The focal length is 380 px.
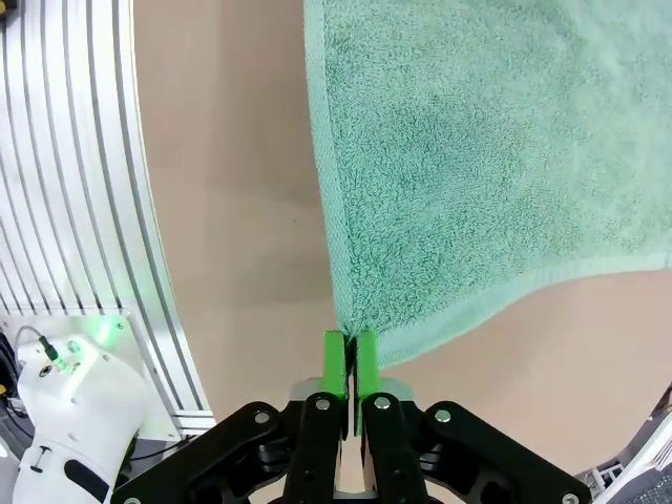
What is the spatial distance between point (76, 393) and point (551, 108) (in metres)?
0.500

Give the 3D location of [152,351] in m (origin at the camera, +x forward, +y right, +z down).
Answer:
(0.422, -0.226, 0.116)

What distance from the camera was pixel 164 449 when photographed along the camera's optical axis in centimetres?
51.1

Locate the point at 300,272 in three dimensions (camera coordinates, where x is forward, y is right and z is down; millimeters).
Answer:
(234, -22, 10)

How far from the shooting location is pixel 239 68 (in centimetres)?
17.6

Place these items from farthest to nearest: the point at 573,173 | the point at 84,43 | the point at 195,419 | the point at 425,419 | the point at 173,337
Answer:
1. the point at 195,419
2. the point at 173,337
3. the point at 84,43
4. the point at 573,173
5. the point at 425,419

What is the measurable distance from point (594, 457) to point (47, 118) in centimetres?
83.1

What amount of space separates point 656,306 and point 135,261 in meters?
0.545

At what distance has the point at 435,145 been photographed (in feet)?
0.580

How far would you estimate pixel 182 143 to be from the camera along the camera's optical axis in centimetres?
19.1

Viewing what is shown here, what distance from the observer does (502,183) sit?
19.2cm

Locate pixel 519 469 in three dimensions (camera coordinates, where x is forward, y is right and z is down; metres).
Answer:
(0.076, 0.045, 0.052)

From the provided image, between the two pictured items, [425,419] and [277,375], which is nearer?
[425,419]

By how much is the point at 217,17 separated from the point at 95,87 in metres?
0.208

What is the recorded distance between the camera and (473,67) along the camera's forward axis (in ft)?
0.542

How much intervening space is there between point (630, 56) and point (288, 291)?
273mm

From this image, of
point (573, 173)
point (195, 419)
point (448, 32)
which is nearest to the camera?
point (448, 32)

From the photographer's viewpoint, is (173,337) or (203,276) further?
(173,337)

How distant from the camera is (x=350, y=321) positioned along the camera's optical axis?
148 mm

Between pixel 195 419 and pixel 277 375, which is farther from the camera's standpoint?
pixel 195 419

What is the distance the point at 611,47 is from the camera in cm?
16.3

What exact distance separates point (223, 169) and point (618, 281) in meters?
0.320

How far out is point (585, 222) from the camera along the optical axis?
212 millimetres
